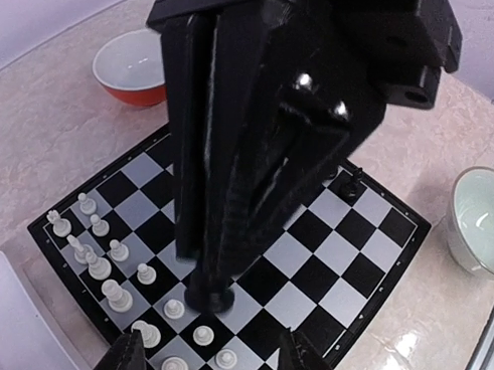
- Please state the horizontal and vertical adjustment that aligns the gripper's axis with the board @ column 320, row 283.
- 0.095m right, then 0.117m down
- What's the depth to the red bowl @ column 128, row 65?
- 0.428m
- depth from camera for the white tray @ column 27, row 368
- 0.248m
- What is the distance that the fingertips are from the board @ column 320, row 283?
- 0.209m
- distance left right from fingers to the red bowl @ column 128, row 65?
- 0.098m left
